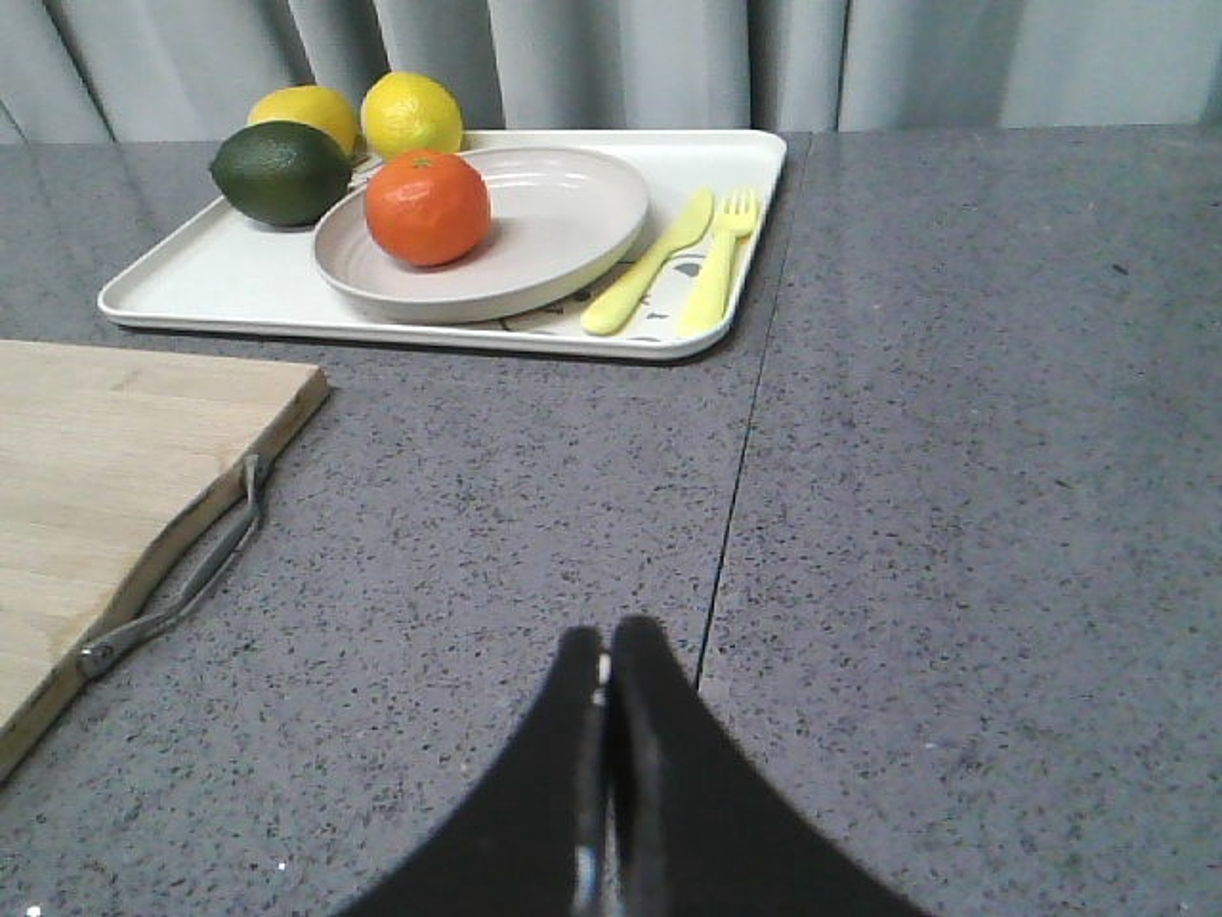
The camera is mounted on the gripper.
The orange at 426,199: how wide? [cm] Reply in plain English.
The orange at 426,199 is roughly 7.0 cm across.
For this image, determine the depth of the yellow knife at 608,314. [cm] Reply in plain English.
The camera is separated from the yellow knife at 608,314 by 48.6 cm.
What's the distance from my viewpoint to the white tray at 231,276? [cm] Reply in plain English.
The z-distance from the camera to the white tray at 231,276 is 58.2 cm.
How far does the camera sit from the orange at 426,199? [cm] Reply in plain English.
From the viewpoint of this photo, the orange at 426,199 is 52.3 cm away.
